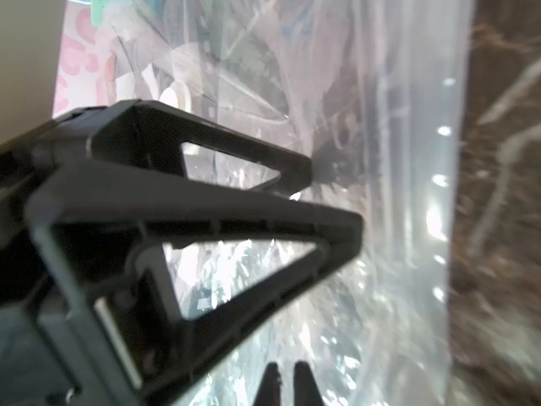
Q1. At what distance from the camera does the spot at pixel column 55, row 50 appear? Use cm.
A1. Roughly 10.7cm.

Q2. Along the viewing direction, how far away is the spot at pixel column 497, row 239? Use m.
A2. I'd say 0.076m.

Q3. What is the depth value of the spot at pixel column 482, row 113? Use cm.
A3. Close to 7.9cm.

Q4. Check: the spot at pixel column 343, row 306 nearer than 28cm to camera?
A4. yes

